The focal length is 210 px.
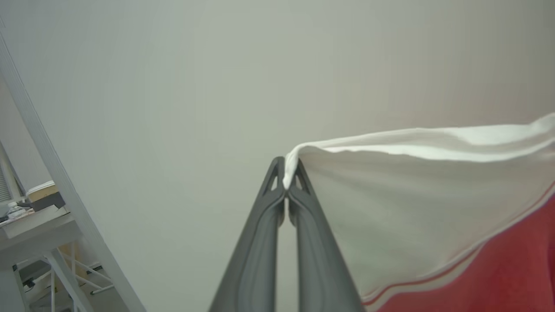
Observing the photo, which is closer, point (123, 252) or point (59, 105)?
point (59, 105)

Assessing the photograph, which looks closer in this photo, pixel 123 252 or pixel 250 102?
pixel 250 102

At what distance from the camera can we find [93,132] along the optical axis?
25.8 centimetres

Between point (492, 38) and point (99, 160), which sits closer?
point (99, 160)

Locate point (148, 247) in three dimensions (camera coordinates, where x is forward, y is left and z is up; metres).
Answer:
(0.308, 0.191, -0.148)

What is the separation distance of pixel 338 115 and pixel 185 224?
275 millimetres

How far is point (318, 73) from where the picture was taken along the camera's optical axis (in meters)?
0.305

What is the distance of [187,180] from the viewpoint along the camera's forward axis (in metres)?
0.291

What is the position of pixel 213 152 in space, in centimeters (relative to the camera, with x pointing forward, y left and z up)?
(29.6, 8.8, -0.5)

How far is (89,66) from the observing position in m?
0.241

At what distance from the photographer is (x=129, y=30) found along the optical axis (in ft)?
0.820

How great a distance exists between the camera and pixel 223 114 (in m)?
0.277

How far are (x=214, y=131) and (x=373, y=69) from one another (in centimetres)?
25.1

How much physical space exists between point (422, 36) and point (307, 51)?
18.1cm

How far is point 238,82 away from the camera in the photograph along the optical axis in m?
0.269

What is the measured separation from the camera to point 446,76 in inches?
12.54

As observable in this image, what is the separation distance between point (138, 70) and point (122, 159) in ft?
0.416

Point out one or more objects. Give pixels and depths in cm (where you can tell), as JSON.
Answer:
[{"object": "garment", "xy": [416, 195]}, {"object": "pale table", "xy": [34, 227]}, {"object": "slanted white post", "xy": [56, 173], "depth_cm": 26.1}]
